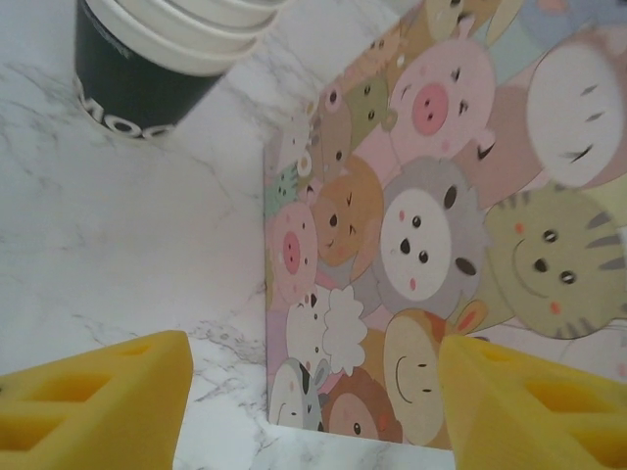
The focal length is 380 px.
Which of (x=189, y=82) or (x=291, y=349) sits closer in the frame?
(x=189, y=82)

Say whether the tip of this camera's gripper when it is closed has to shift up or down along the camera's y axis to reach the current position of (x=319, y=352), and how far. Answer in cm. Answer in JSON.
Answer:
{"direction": "down", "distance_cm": 3.9}

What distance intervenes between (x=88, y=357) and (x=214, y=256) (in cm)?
18.8

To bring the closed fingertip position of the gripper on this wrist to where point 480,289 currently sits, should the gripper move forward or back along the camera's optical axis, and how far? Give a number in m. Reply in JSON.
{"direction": "forward", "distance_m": 0.051}

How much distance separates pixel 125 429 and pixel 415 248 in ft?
0.448

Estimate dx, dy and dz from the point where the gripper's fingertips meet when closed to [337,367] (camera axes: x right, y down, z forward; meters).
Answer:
(0.013, 0.042, 0.110)

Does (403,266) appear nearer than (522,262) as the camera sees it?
No

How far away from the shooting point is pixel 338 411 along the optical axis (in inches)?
7.87

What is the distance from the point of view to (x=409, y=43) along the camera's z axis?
0.643ft

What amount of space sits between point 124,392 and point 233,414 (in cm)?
19.5

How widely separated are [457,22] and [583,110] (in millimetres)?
77

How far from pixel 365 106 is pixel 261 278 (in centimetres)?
14.0

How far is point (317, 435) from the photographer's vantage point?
0.882 ft

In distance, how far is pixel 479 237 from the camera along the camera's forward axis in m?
0.150

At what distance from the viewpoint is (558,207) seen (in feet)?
0.423

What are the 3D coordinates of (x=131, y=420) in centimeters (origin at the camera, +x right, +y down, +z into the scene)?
(-3.2, 3.3, 6.7)

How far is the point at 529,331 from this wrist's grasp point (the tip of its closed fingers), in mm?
82

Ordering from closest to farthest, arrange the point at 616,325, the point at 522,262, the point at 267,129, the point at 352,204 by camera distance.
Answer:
the point at 616,325 → the point at 522,262 → the point at 352,204 → the point at 267,129

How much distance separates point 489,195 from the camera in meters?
0.149

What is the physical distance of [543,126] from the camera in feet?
0.449

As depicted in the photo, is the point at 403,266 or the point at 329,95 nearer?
the point at 403,266

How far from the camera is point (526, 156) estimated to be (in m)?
0.140

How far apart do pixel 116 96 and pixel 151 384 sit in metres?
0.178

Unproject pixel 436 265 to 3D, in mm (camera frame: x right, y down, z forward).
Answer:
(53, 14, 164)

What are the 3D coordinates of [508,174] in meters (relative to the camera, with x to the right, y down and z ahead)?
(0.074, -0.022, 0.144)

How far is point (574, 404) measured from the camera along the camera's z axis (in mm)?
68

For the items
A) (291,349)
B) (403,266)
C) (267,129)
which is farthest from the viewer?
(267,129)
